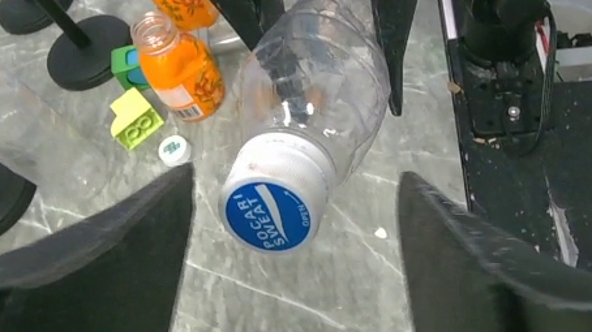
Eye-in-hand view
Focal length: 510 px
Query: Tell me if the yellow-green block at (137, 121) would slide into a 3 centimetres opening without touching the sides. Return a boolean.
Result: False
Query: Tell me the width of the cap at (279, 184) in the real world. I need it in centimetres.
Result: roughly 2.8 centimetres
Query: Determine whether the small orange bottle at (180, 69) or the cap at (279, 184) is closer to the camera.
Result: The cap is closer to the camera.
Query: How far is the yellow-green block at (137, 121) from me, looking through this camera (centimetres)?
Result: 51.9 centimetres from the camera.
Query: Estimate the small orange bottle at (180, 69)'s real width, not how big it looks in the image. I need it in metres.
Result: Just about 0.061 metres.
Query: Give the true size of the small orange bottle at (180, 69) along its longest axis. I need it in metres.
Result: Around 0.117 metres, longest side.
